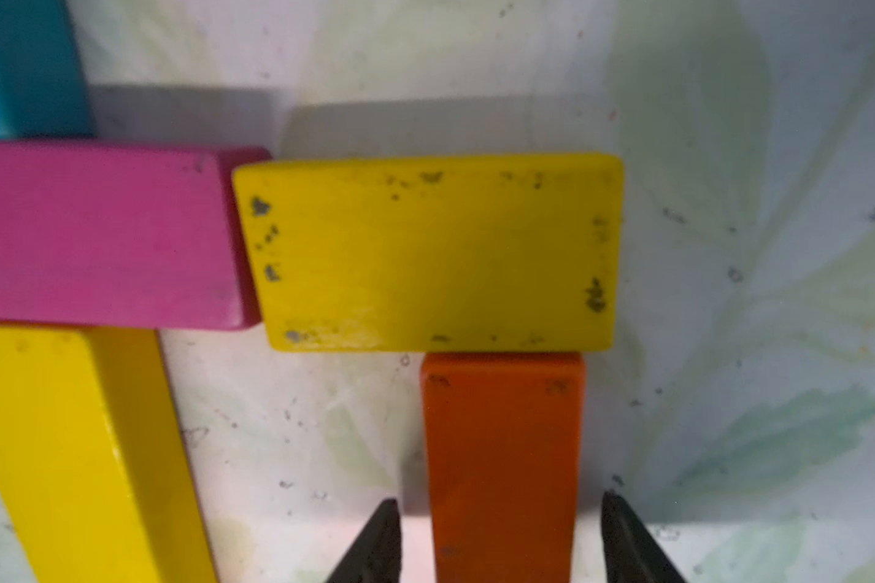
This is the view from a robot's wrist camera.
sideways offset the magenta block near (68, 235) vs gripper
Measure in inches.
2.7 to the left
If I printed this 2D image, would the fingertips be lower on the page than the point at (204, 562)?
no
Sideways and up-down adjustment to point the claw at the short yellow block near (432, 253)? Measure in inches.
0.4 to the left, then 2.4 up
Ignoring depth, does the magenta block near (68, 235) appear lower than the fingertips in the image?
no
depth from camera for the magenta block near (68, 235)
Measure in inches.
2.6
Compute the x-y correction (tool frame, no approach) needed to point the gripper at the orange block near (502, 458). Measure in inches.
0.1 to the right, then 1.0 up
